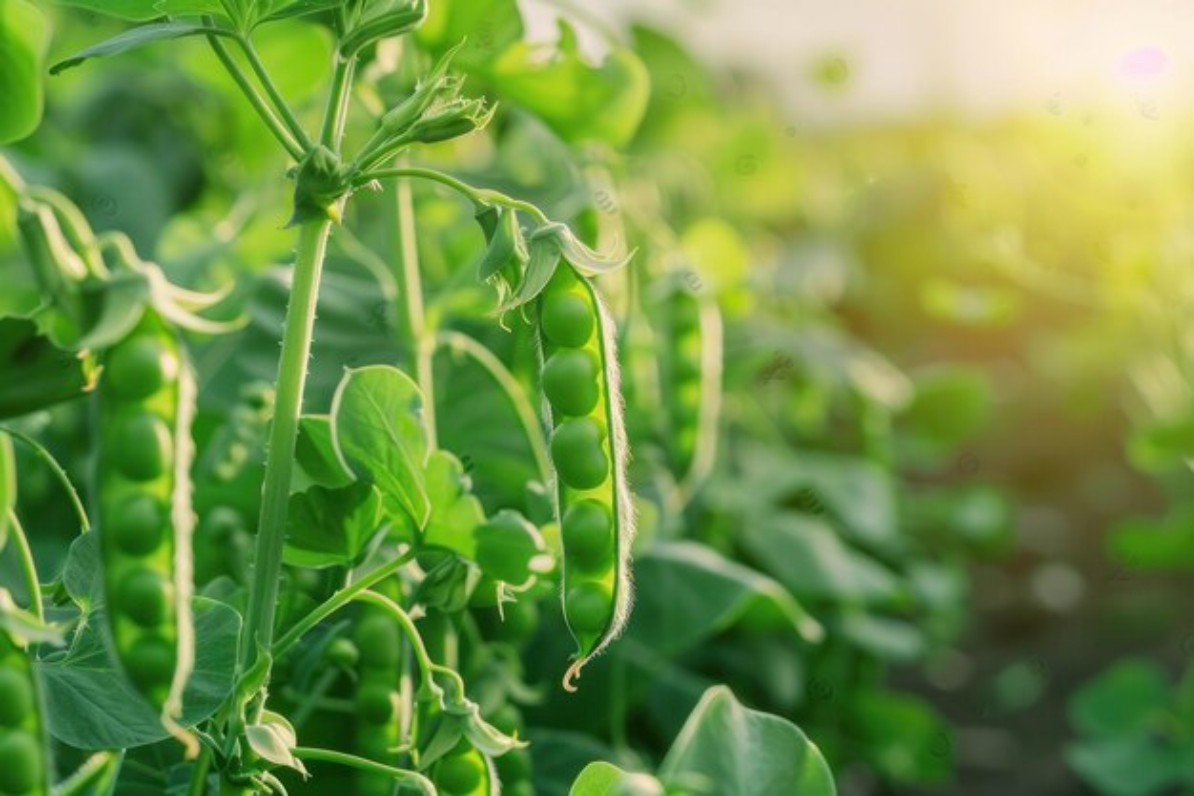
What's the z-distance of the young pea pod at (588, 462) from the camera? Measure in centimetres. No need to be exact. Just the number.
36
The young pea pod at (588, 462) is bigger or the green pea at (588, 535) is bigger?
young pea pod
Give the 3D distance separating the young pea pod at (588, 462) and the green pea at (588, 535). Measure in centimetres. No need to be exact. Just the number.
1
